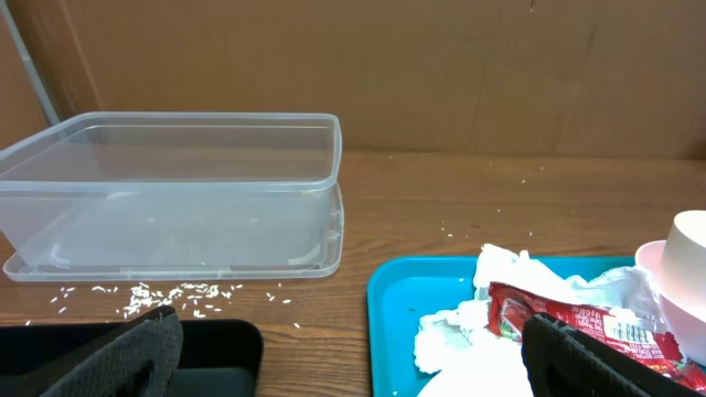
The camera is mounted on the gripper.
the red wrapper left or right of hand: right
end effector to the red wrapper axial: 11.5 centimetres
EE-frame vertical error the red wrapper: 13.9 centimetres down
